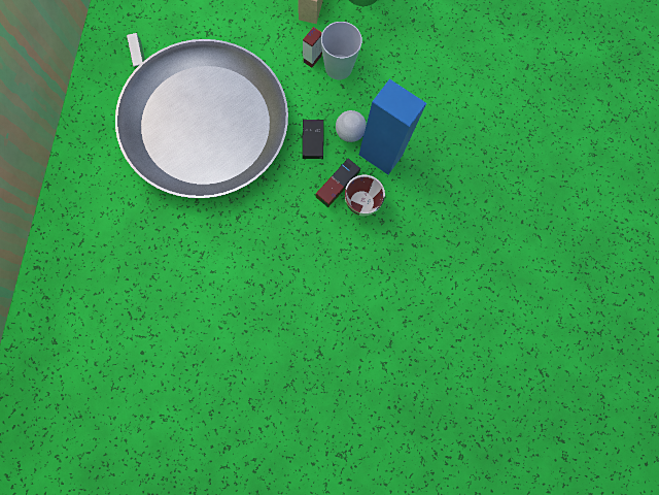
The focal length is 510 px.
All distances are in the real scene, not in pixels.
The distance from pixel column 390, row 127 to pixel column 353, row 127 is 10.4cm.
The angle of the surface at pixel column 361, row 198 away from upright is 89°.
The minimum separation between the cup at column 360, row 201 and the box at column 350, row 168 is 0.7cm.
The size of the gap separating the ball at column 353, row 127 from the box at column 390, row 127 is 0.8cm.
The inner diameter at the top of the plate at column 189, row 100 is 22.7cm.
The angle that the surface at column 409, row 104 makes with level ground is 0°.
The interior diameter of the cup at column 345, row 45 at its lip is 5.2cm.
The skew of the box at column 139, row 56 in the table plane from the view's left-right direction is 75°.
